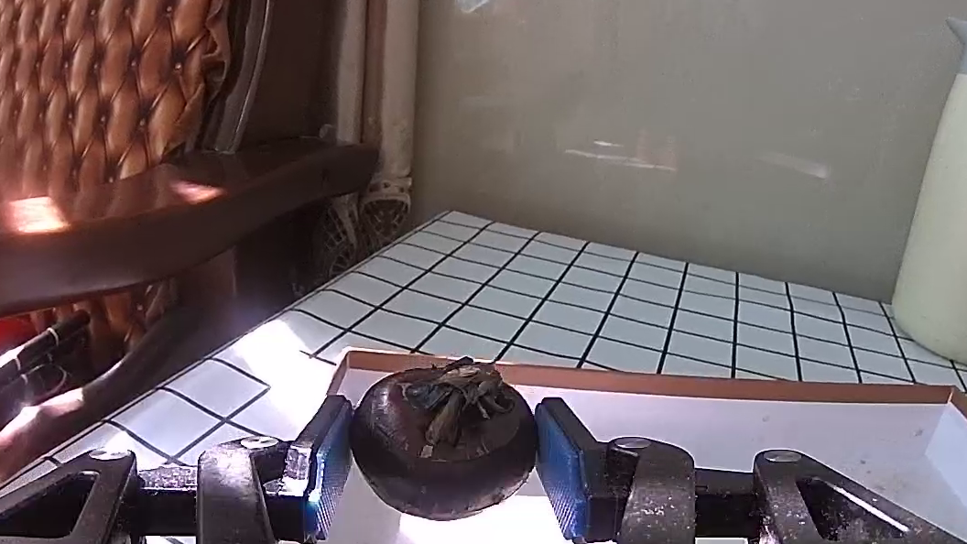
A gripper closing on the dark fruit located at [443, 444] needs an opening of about four centimetres.
